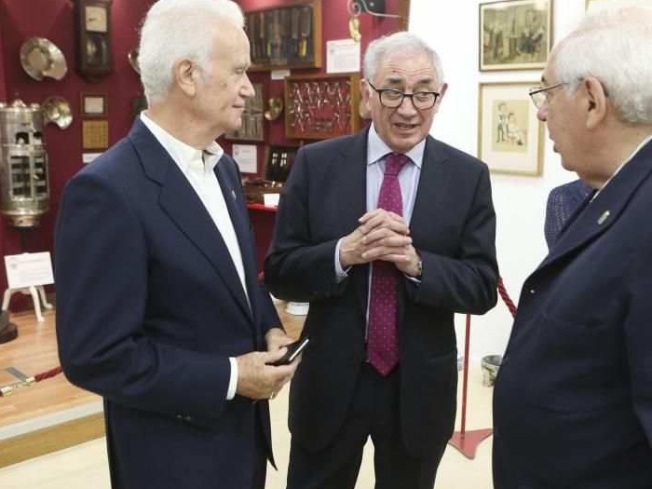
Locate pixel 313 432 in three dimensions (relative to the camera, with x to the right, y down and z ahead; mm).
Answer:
(-37, 565, 2074)

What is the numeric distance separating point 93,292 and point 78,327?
0.08m

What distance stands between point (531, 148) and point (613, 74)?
11.4ft

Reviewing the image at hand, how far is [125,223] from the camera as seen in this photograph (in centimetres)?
141

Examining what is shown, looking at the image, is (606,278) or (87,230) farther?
(87,230)

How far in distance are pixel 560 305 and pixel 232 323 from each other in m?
0.76

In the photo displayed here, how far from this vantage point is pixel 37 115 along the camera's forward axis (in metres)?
6.36

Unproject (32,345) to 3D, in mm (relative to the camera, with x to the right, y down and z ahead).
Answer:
(-2391, 820, 5681)

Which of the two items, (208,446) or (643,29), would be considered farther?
(208,446)

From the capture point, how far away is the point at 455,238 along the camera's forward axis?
6.88 ft

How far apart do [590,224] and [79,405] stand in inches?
148

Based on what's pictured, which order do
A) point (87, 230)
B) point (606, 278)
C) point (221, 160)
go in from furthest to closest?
point (221, 160) → point (87, 230) → point (606, 278)

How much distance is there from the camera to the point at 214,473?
158cm

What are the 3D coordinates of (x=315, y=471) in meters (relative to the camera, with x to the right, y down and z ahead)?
(-0.03, 0.70, 2.13)

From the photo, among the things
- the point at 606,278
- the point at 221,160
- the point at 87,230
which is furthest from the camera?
the point at 221,160

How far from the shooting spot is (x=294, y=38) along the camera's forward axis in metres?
6.49

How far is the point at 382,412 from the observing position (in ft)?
6.83

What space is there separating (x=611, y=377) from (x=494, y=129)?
12.4 feet

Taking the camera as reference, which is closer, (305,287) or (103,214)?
(103,214)

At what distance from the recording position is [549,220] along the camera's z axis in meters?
2.62

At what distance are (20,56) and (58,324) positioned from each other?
5974 mm

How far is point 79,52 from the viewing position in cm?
691

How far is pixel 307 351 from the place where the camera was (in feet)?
7.00
